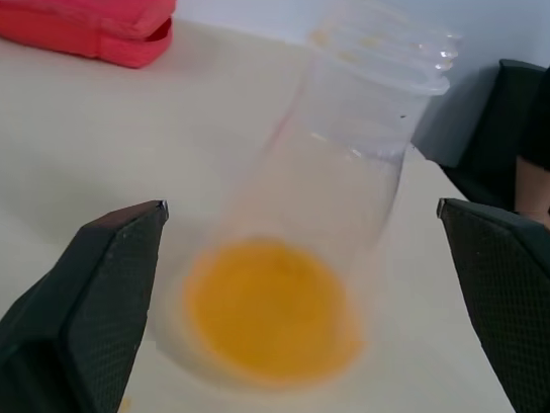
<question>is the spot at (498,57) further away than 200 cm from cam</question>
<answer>nope</answer>
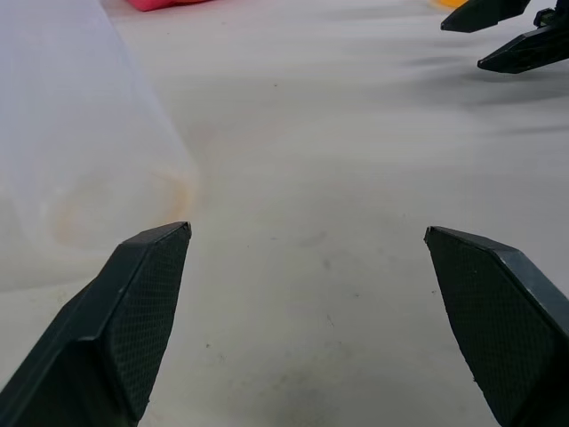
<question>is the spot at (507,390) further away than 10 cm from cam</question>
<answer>nope</answer>
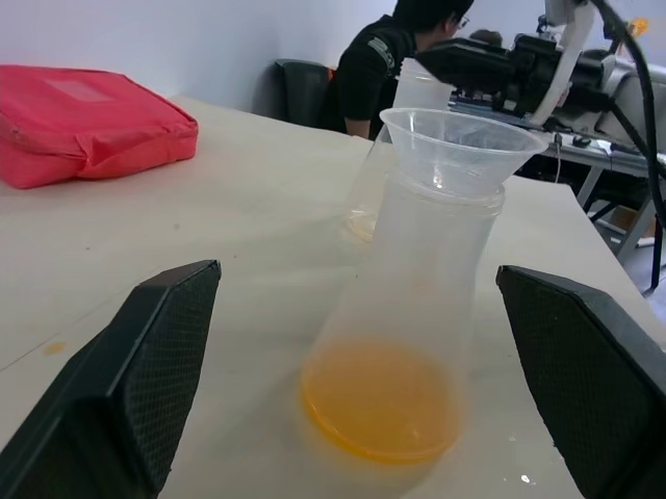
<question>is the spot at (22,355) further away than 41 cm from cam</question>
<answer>nope</answer>
